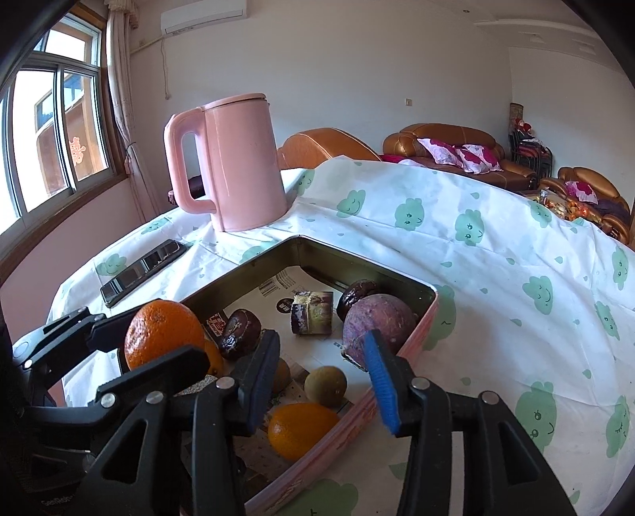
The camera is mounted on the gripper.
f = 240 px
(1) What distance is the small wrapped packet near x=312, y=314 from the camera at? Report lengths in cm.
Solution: 17.3 cm
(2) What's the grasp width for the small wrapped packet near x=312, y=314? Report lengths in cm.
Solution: 3.0 cm
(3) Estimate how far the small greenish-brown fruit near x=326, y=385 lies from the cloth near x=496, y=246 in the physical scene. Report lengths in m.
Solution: 0.283 m
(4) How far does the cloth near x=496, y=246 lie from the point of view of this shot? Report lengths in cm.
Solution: 26.0 cm
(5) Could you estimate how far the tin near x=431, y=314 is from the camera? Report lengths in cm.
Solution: 14.2 cm
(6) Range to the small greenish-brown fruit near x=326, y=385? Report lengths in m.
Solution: 0.128 m
